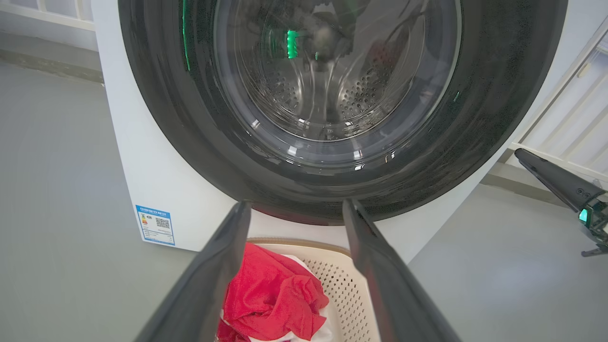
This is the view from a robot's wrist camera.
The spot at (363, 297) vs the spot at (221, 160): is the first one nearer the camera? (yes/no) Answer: No.
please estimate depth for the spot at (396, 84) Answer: About 29.2 centimetres.
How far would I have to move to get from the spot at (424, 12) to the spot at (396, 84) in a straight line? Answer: About 8.0 centimetres.
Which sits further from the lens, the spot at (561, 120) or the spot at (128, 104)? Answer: The spot at (561, 120).
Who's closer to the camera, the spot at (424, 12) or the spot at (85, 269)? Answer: The spot at (424, 12).
